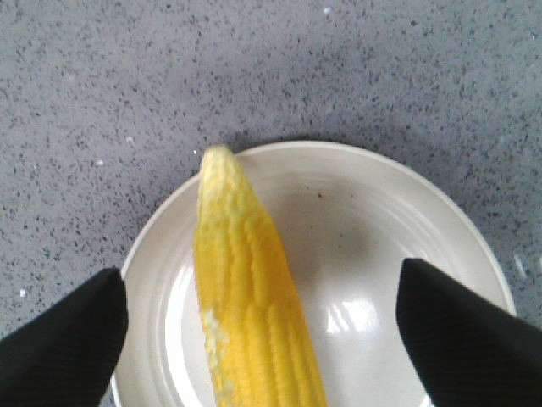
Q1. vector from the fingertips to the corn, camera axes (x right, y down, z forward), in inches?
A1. [0.0, 1.3, 1.8]

